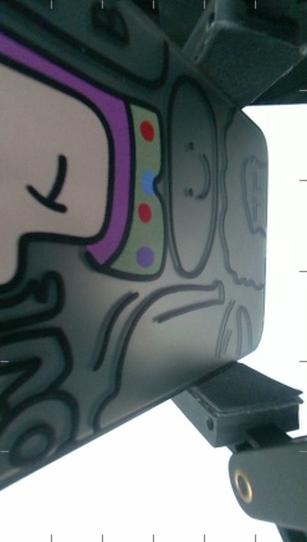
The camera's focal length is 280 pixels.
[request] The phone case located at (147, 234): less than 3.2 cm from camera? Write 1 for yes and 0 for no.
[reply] 0
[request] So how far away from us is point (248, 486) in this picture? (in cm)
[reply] 5.9 cm
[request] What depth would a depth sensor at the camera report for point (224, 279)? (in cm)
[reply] 7.6 cm
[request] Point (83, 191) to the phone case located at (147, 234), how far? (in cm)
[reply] 1.5 cm
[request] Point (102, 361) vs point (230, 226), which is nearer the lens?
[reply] point (102, 361)
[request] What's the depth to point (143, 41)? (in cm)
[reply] 5.0 cm
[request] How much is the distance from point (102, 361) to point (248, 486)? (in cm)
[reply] 4.4 cm
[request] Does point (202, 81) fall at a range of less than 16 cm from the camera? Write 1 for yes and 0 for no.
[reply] 1
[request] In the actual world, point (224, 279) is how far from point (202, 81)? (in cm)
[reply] 4.9 cm
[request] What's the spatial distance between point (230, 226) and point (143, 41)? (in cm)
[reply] 4.7 cm
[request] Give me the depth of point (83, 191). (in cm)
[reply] 4.3 cm
